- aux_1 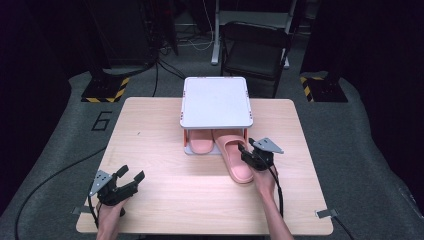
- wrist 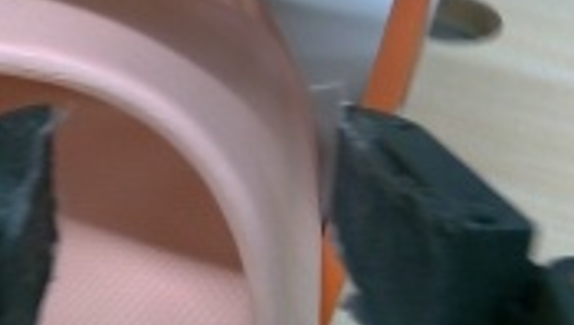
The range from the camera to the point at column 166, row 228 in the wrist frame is 0.17 m.
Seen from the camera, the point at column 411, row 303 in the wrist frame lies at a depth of 0.08 m.
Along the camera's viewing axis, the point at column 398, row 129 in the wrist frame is 0.10 m out.
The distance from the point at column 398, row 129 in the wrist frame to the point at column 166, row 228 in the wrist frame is 0.09 m.
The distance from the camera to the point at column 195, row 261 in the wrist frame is 0.17 m.
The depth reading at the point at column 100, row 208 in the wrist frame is 0.17 m.
